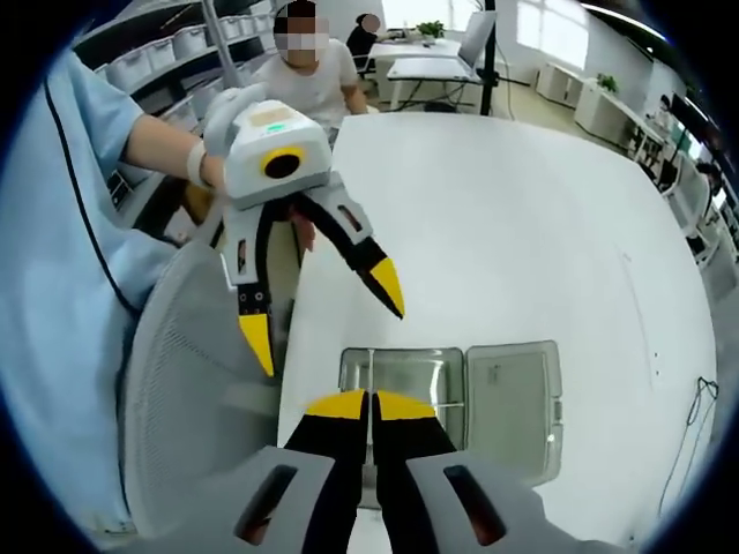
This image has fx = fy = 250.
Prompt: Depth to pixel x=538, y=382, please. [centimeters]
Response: Approximately 19.6 cm.

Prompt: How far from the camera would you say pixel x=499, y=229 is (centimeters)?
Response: Maybe 32.4 cm.

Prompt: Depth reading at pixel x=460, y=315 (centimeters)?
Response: About 27.2 cm.

